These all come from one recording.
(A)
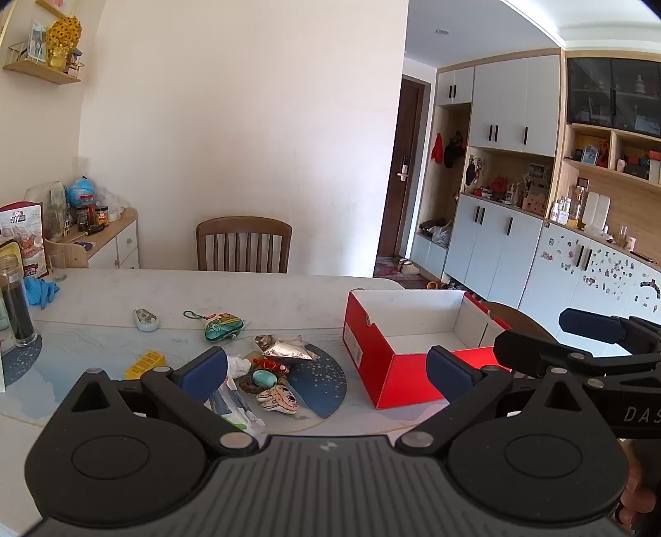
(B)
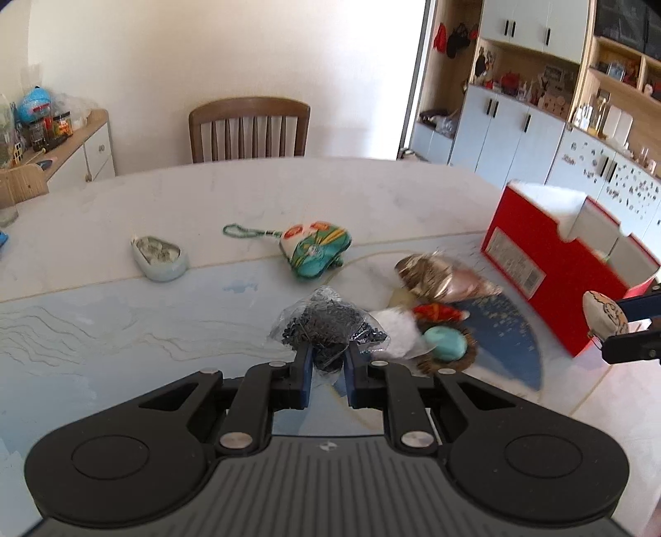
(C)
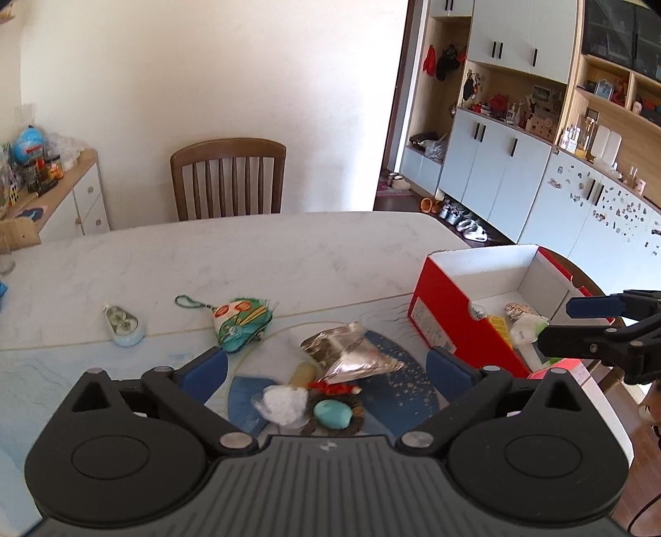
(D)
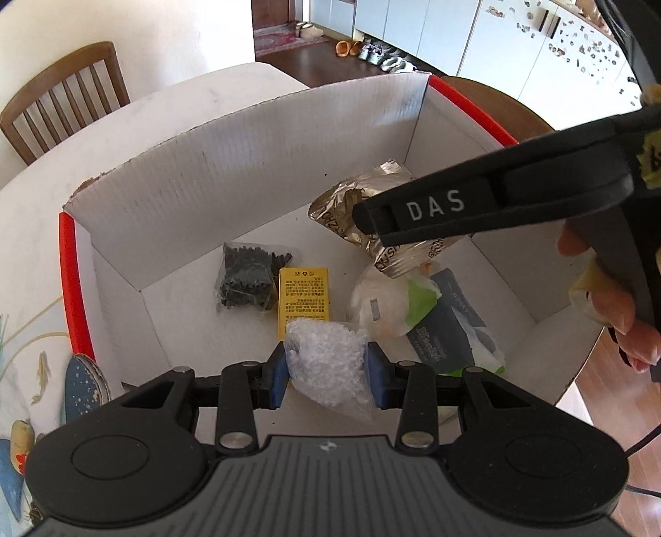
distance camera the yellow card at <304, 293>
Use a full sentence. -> From the viewpoint of this photo, the yellow card at <304, 293> is 0.195 metres away.
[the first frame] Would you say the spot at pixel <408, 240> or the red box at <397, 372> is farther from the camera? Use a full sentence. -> From the camera's viewpoint, the farther of the spot at pixel <408, 240> and the red box at <397, 372> is the spot at pixel <408, 240>.
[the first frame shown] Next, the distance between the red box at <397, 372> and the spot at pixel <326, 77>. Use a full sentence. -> The direct distance between the red box at <397, 372> and the spot at pixel <326, 77> works out to 1.476 metres.
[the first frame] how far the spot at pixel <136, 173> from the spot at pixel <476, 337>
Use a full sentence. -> The Euclidean distance from the spot at pixel <136, 173> to the spot at pixel <476, 337> measures 1.504 metres.
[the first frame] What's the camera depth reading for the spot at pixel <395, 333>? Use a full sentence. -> The spot at pixel <395, 333> lies at roughly 0.677 metres from the camera.
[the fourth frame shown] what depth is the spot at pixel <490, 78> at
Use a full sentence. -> Relative to the camera, the spot at pixel <490, 78> sits at a depth of 1.321 metres.
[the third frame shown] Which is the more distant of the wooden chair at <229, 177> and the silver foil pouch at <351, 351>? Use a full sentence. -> When the wooden chair at <229, 177> and the silver foil pouch at <351, 351> are compared by camera distance, the farther is the wooden chair.
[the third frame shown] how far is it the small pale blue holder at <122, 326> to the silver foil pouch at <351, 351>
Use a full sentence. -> The direct distance between the small pale blue holder at <122, 326> and the silver foil pouch at <351, 351> works out to 0.308 metres.
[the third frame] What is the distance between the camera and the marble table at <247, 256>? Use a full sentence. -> The z-distance from the camera to the marble table at <247, 256> is 0.534 metres.
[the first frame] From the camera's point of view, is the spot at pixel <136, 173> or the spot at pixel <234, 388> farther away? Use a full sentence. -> Of the spot at pixel <234, 388> and the spot at pixel <136, 173>, the camera is farther from the spot at pixel <136, 173>.
